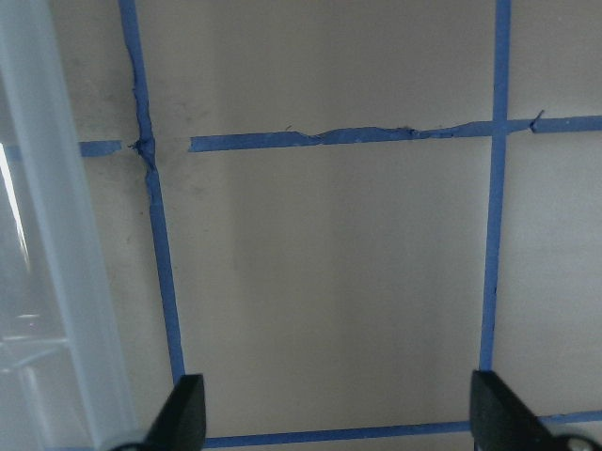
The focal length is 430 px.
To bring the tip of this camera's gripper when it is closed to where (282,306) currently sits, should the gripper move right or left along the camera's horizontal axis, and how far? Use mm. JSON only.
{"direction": "left", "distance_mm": 29}

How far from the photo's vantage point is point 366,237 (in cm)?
31.0

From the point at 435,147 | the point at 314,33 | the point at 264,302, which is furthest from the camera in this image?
the point at 264,302

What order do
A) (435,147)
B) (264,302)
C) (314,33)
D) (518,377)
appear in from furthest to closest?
1. (518,377)
2. (264,302)
3. (435,147)
4. (314,33)

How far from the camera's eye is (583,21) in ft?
0.910

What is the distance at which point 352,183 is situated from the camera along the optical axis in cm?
30.0

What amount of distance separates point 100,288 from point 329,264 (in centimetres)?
16.7

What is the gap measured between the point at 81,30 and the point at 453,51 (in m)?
0.237

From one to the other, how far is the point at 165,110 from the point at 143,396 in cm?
21.8

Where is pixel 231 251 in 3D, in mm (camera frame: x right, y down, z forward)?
(-53, 21, 311)

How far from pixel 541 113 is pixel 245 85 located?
0.198 m

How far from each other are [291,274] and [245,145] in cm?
9.8

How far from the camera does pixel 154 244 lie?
1.010 ft

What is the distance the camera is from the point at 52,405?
1.109 feet

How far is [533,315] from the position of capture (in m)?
0.329

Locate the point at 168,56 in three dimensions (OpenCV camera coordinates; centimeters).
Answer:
(-8.8, -10.6, 27.7)

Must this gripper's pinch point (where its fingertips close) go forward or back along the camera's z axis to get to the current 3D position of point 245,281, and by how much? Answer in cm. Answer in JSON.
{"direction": "forward", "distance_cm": 15.7}

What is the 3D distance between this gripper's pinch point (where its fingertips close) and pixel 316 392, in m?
0.196

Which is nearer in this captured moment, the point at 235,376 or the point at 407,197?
the point at 407,197

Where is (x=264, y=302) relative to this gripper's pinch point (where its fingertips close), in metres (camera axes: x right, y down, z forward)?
(-0.042, -0.001, 0.161)

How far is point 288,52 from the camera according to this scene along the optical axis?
10.94 inches

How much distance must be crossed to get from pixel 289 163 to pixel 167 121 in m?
0.085

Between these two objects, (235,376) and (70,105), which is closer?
(70,105)

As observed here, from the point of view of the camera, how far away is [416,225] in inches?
12.18

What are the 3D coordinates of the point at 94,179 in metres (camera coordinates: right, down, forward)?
(-0.144, -0.029, 0.295)

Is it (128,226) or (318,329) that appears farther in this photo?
(318,329)

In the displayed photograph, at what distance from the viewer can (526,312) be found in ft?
1.077
